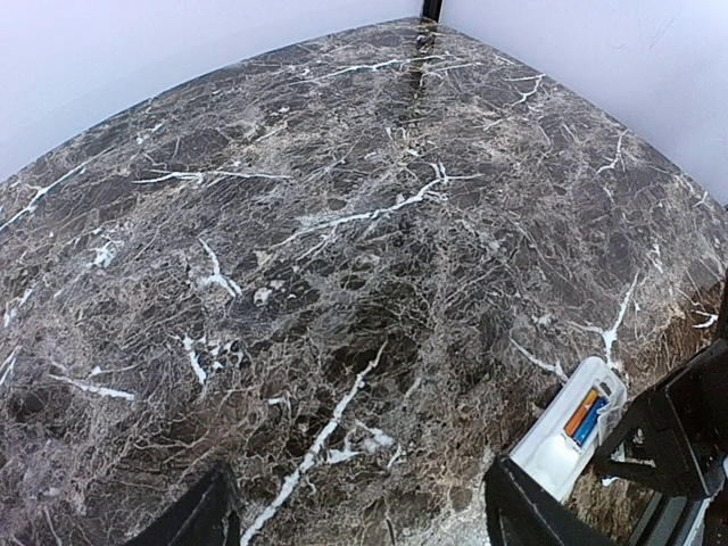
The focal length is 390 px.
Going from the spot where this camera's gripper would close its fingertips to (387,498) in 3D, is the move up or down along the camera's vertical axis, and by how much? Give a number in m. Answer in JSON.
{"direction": "down", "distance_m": 0.084}

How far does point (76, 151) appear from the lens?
0.384 m

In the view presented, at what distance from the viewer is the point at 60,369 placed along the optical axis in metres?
0.239

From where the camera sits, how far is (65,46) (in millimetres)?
340

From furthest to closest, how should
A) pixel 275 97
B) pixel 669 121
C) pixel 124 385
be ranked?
1. pixel 669 121
2. pixel 275 97
3. pixel 124 385

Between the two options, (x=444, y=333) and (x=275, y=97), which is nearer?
(x=444, y=333)

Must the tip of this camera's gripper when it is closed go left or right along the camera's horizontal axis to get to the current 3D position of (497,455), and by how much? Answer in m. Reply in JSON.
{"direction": "right", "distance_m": 0.093}

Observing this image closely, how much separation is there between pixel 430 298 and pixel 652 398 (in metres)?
0.178

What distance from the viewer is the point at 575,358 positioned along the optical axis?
0.272m

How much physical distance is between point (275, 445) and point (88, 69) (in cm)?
51.1

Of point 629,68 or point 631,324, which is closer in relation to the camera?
point 631,324

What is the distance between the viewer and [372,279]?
0.998 ft

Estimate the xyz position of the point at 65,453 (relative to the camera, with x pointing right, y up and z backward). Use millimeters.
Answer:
(-206, -127, -204)

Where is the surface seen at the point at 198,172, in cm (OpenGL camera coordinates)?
(-15.8, 10.3, -36.4)

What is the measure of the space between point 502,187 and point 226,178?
27.8 centimetres

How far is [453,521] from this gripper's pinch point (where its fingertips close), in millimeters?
161

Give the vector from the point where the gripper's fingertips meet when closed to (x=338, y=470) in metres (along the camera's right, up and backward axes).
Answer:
(-0.013, -0.068, -0.130)

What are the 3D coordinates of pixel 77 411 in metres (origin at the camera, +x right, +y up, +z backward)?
(-0.202, -0.100, -0.224)

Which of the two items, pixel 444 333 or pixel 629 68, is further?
pixel 629 68

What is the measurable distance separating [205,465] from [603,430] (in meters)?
0.271

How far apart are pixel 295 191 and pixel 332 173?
0.044 m

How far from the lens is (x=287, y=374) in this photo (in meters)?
0.256

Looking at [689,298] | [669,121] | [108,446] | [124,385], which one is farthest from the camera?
[669,121]

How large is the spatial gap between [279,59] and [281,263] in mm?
380

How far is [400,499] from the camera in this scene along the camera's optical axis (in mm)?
213

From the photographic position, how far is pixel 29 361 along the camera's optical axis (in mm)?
238

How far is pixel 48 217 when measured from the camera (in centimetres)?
32.3
